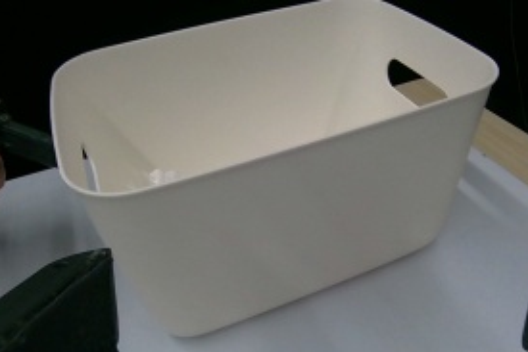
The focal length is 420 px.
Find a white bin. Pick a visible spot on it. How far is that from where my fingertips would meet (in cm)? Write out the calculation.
Where the fingertips would meet: at (310, 255), depth ≈ 11.2 cm
White bin: at (262, 174), depth ≈ 20.9 cm
Ahead = object depth − fingertip depth = 20.9 − 11.2 = 9.7 cm
Right of the fingertips ≈ -1.7 cm
Down from the fingertips ≈ -3.5 cm
Distance = √(ahead² + right² + down²) = √(9.7² + (-1.7)² + (-3.5)²) = 10.5 cm
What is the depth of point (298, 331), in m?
0.30
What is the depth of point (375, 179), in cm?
24.9
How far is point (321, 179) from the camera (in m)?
0.23
